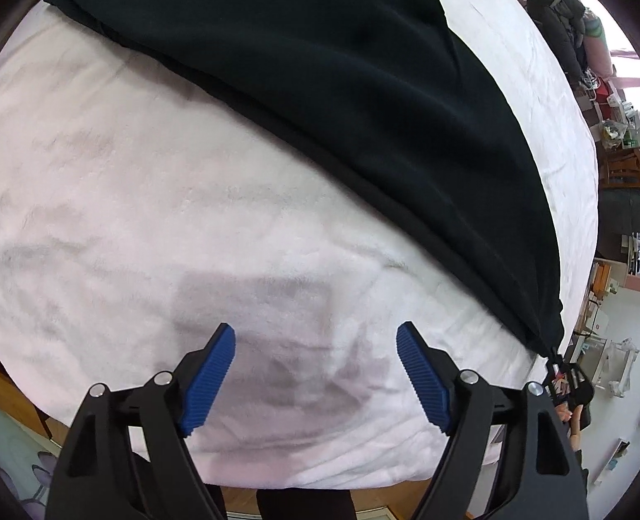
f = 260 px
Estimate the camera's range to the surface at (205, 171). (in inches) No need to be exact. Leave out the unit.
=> 5
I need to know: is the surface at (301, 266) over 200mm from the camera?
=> nope
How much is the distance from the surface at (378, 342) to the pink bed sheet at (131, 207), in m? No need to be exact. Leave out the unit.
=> 0.19
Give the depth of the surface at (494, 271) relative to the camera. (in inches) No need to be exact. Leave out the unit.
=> 9
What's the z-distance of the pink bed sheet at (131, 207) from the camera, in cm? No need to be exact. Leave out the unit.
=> 11
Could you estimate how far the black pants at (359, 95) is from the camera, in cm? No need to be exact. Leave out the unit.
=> 14
